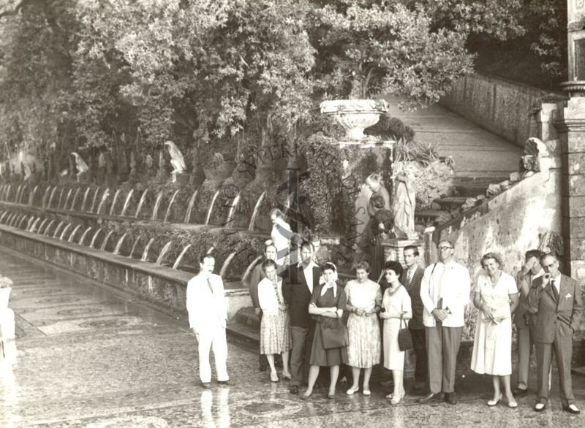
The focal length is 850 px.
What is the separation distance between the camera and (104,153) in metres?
35.0

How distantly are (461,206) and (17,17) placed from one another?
2311 cm

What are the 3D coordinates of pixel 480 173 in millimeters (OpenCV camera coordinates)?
(4104, -885, 18625)

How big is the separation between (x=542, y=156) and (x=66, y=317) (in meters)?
8.88

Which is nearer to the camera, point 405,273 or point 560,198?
point 405,273

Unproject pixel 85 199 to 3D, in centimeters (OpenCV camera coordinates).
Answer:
(-792, -54, 3262)

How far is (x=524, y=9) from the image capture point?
21125 mm

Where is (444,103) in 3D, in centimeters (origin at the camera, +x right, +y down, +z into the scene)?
(481, -349, 2694)

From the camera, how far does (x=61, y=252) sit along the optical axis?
79.4ft

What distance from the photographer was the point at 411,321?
10047 mm

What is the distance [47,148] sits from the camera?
40.4 m

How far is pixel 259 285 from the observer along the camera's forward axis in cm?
1058

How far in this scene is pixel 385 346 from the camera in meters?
9.66

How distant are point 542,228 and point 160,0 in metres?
10.6

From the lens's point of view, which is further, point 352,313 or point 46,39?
point 46,39

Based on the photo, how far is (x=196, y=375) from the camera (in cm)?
1096

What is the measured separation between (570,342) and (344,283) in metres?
3.49

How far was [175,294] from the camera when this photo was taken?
15.9 m

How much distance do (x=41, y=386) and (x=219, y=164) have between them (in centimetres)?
1405

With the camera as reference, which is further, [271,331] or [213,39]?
[213,39]

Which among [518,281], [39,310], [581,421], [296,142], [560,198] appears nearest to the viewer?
[581,421]

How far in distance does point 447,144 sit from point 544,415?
527 inches

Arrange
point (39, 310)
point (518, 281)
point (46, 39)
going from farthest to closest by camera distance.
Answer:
point (46, 39)
point (39, 310)
point (518, 281)
